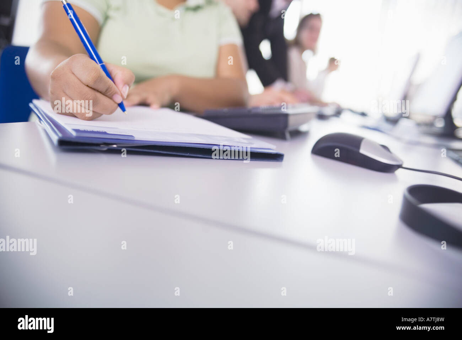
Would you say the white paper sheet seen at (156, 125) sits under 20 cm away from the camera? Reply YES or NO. NO
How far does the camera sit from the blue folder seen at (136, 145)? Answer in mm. About 387 mm.
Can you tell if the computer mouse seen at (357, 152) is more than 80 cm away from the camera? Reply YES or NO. NO
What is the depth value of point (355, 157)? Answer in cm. The depth is 47.3 cm.
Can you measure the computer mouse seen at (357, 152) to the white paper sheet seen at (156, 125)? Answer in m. Around 0.248 m, point to point.
